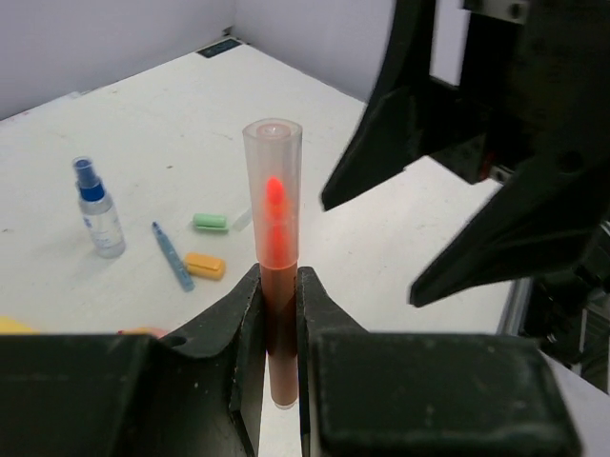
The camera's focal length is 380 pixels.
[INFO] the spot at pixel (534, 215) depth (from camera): 0.144 meters.
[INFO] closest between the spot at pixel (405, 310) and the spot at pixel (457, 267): The spot at pixel (457, 267).
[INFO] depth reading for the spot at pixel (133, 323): 0.383 meters.
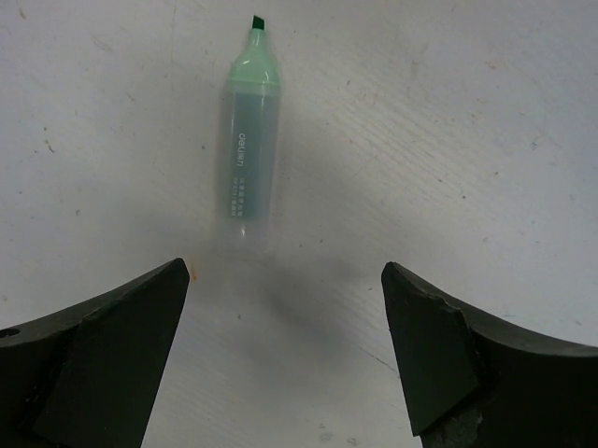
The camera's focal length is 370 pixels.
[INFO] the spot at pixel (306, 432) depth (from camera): 0.203 meters.
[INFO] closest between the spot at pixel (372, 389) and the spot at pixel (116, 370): The spot at pixel (116, 370).
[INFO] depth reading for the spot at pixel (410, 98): 0.161 meters.
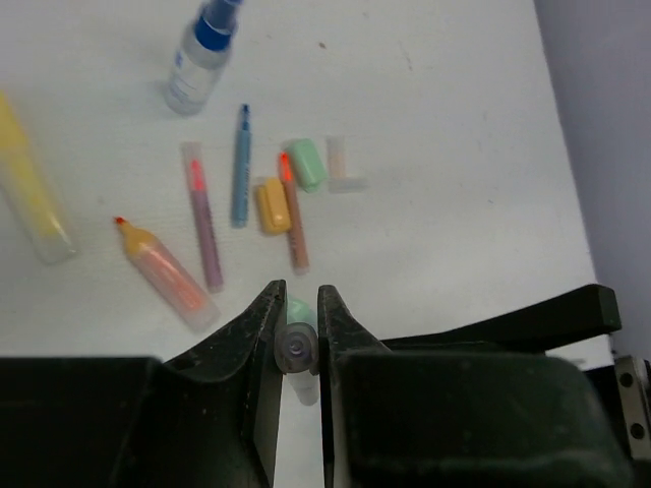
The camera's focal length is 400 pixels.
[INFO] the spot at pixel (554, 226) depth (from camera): 0.543 meters.
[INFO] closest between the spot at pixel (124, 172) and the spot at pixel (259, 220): The spot at pixel (124, 172).
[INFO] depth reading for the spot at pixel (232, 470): 0.070 meters.
